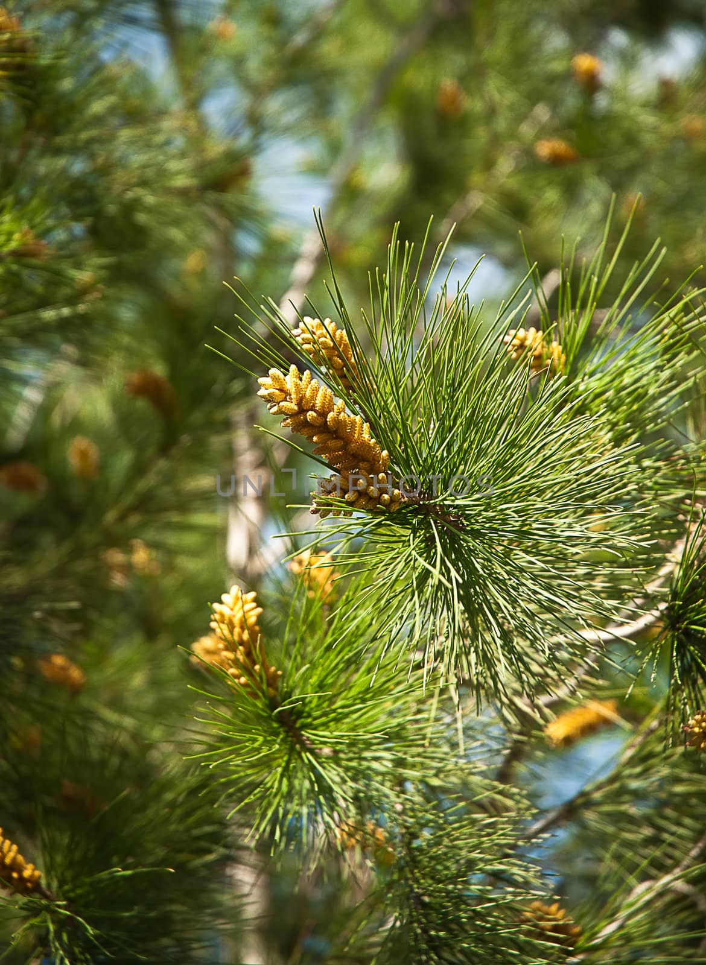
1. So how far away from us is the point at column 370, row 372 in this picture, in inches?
15.2 in
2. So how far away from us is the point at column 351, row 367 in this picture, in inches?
15.0 in
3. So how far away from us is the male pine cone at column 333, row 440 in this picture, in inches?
14.2 in
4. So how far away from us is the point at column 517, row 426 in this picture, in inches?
15.1 in
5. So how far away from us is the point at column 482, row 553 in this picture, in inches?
15.0 in
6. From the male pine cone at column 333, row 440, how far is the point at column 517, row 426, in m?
0.067 m
